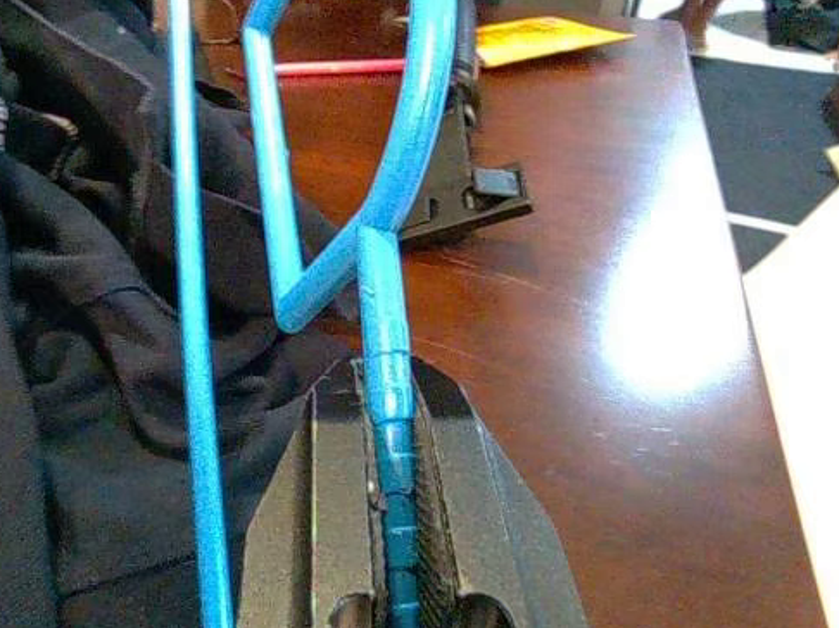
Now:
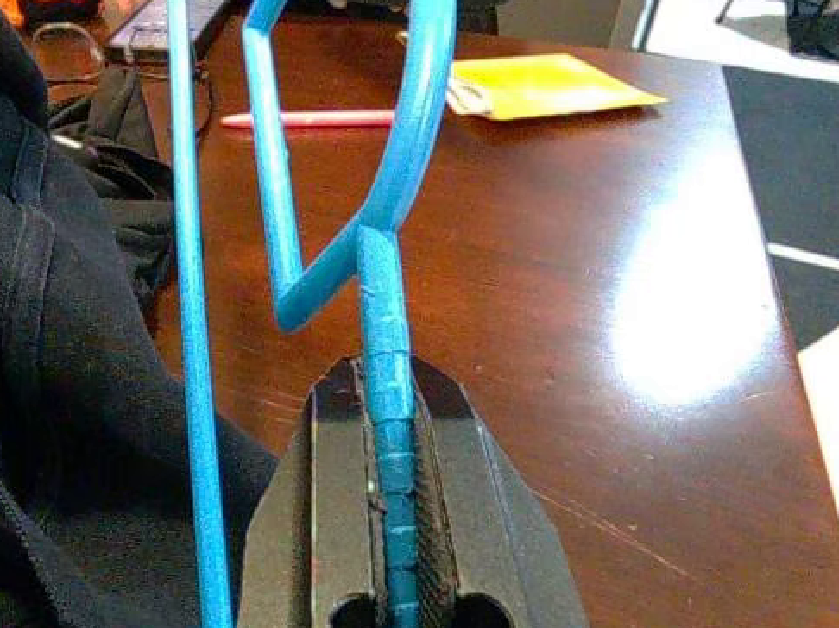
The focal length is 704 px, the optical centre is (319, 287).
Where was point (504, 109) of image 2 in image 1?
[497, 56]
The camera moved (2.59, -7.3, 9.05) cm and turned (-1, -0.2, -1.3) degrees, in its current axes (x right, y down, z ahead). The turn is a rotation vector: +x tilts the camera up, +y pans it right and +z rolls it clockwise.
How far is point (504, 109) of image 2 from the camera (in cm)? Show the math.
Match in image 1: (497, 56)
Lens distortion: small
Without the rotation = (497, 56) rotated by (1, 0.2, 1.3) degrees = (506, 46)
Shift in y = 46 - 109 = -63 px
Pixels from centre = 46 - 287 = -241 px
Depth = (focal length · move down - pixels from centre · move ahead) / shift = (704 · (-7.3) - (-241) · 9.05) / (-63) = (-5139.2 - (-2181.05)) / (-63) = -2958.15 / (-63) = 47.0 cm
